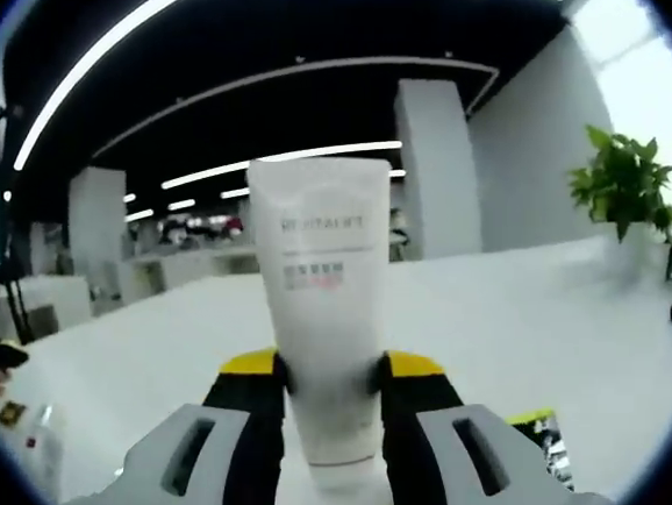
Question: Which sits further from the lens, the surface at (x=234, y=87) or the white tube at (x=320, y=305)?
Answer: The surface at (x=234, y=87).

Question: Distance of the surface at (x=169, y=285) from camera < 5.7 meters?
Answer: Yes.

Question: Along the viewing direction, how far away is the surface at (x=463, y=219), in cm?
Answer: Approx. 238.7 centimeters.

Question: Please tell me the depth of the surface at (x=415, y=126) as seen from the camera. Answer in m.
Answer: Approx. 2.332 meters.

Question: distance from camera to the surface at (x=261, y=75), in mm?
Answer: Approx. 2059 millimeters.

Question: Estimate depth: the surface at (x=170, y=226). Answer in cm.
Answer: Approx. 394.7 centimeters.

